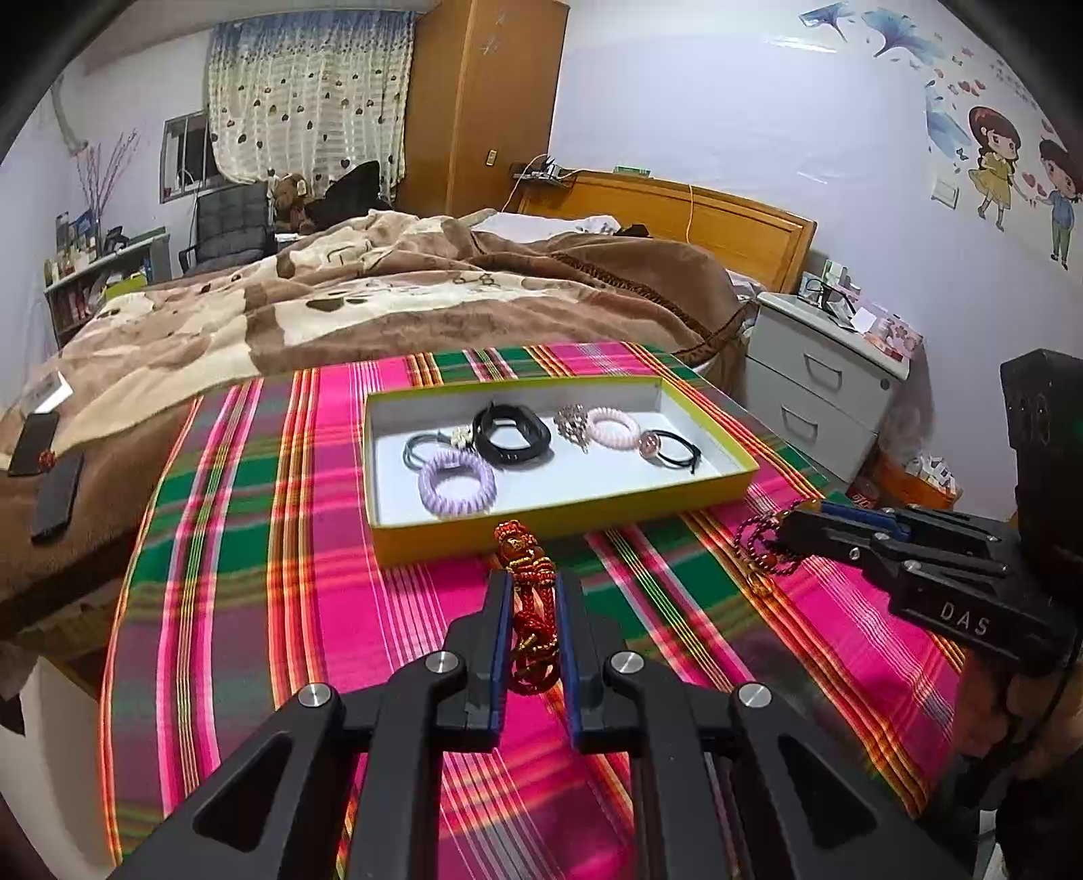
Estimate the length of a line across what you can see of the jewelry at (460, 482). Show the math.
Actual span ≈ 5.1 cm
Edges: (418, 482), (495, 482)
Span in the image = 495 - 418 = 77 px
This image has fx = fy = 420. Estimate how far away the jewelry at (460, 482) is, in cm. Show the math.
Depth = focal length · actual span / span in the image = 420 · 5.1 / 77 = 27.8 cm
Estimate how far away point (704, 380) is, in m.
0.499
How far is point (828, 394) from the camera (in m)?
0.770
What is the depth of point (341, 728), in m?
0.063
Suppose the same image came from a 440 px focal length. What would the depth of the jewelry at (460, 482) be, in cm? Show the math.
Depth = focal length · actual span / span in the image = 440 · 5.1 / 77 = 29.1 cm
